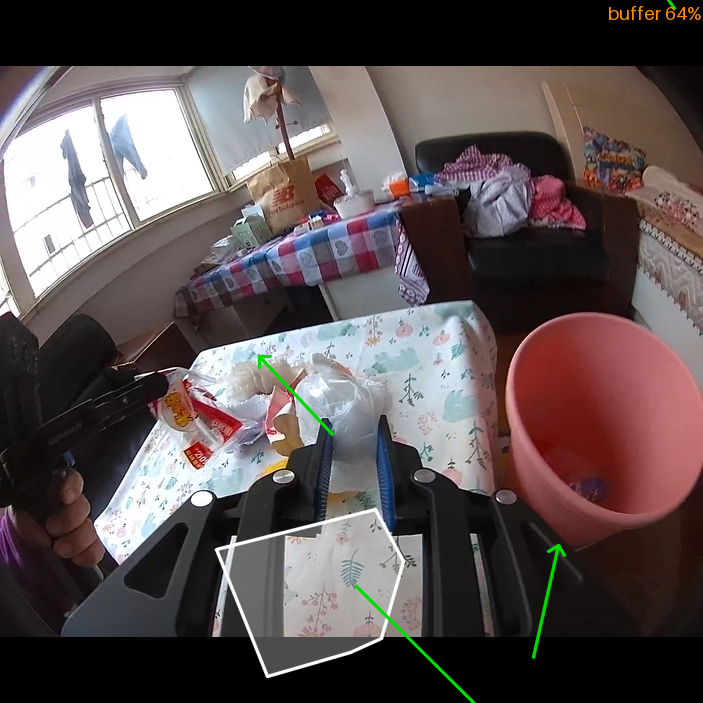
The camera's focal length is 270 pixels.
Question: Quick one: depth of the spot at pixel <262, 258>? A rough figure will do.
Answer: 102 centimetres

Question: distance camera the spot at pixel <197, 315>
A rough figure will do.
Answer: 133 centimetres

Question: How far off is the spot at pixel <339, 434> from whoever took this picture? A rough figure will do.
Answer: 12 centimetres

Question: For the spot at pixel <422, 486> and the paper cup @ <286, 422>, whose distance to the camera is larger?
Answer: The paper cup @ <286, 422>

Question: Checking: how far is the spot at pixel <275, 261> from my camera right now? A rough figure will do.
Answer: 101 centimetres

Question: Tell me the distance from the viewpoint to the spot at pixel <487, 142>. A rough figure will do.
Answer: 85 centimetres

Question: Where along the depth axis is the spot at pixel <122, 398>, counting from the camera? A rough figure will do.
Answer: 13 centimetres

